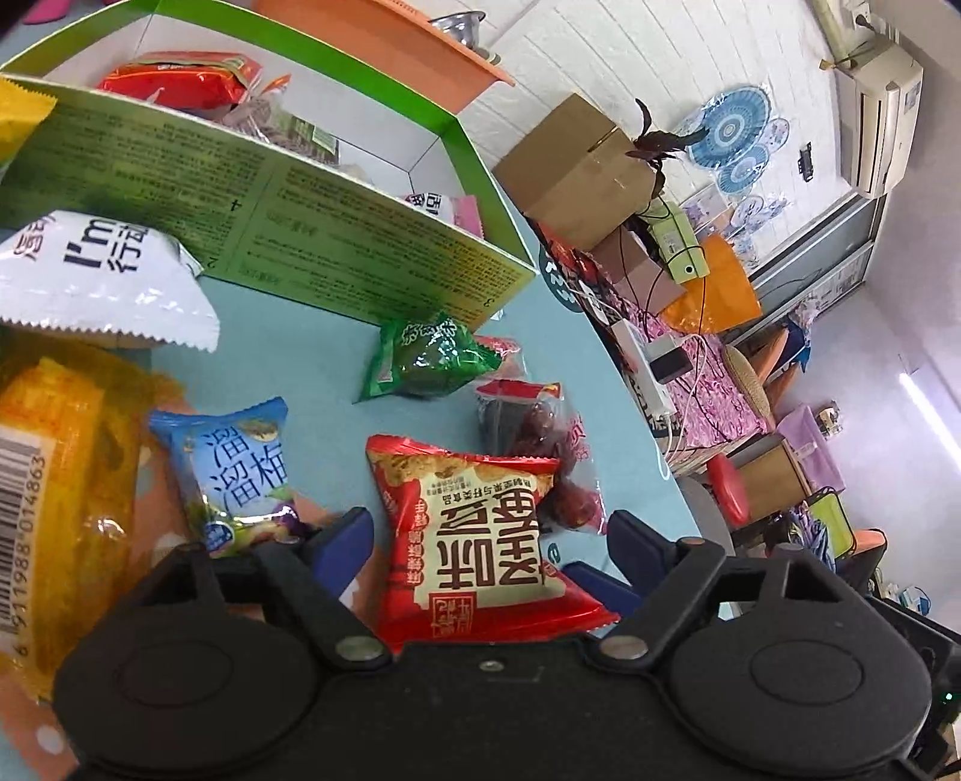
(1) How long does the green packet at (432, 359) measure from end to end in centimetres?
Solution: 5.4 centimetres.
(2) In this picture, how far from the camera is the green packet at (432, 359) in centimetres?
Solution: 18.1 centimetres.
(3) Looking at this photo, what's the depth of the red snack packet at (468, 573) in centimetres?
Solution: 13.5 centimetres.
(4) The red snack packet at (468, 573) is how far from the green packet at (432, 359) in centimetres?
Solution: 8.8 centimetres.
